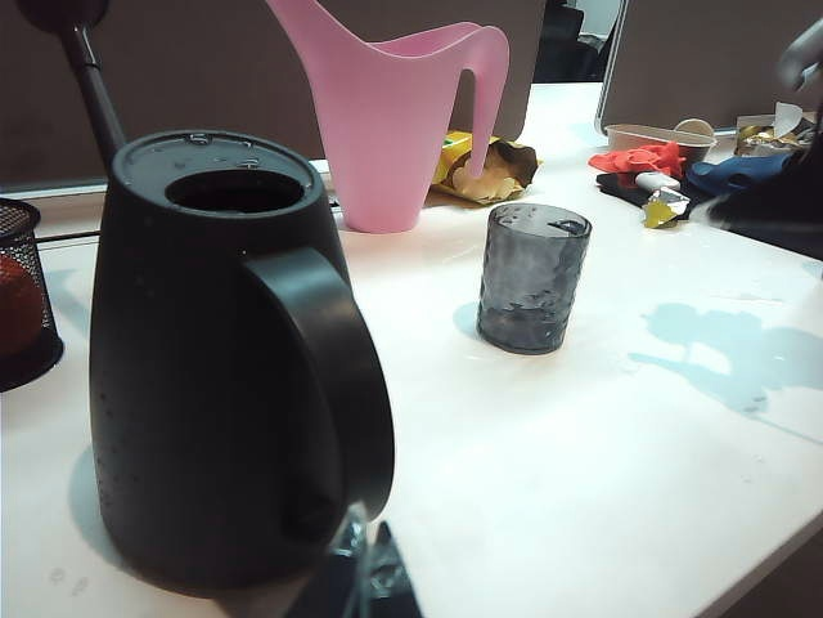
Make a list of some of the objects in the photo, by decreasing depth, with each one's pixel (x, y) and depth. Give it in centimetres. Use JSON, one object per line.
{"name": "red cloth", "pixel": [665, 159], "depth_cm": 92.9}
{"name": "yellow snack bag", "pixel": [509, 168], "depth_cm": 81.5}
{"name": "pink watering can", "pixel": [383, 108], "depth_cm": 56.7}
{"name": "gray glass cup", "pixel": [534, 255], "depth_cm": 41.8}
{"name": "black mesh holder", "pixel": [31, 344], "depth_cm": 37.7}
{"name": "red round fruit", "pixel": [21, 298], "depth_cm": 36.0}
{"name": "black pitcher", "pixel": [239, 398], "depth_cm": 21.8}

